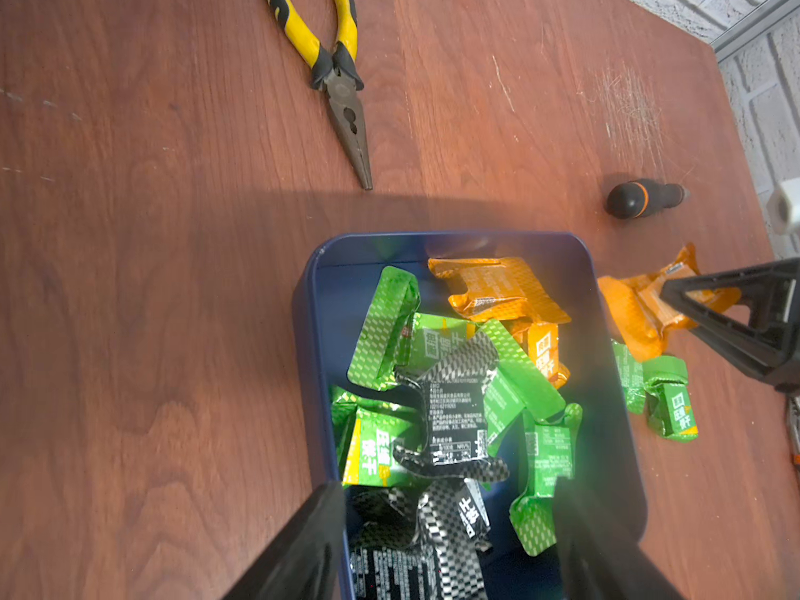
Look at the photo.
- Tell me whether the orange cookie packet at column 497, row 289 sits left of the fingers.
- No.
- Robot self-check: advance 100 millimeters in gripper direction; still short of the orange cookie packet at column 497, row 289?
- Yes.
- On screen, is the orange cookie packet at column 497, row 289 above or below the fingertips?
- Above.
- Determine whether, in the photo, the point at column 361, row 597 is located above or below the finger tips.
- Below.
